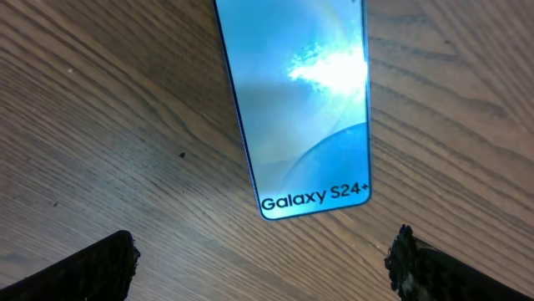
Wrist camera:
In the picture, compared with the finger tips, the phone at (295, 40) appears higher.
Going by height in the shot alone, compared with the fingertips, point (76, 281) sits lower.
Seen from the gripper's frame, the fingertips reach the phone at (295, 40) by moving 1.5 cm right, 6.2 cm up and 8.2 cm forward.
